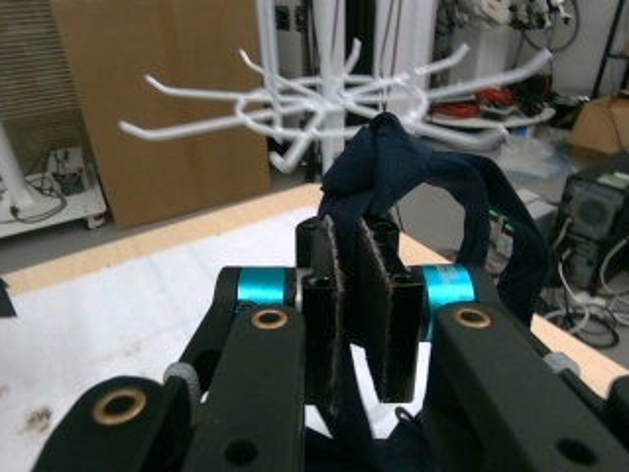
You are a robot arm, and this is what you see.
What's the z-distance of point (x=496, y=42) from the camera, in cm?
The camera is 269.9 cm from point (x=496, y=42).
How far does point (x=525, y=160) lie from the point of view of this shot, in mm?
I'd estimate 2415 mm.
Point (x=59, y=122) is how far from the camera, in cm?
Approximately 212.7 cm.
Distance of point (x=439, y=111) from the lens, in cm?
Around 278.6 cm.
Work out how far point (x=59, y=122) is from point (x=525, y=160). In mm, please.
Somewhere around 2500 mm.
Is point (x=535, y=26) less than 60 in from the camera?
no
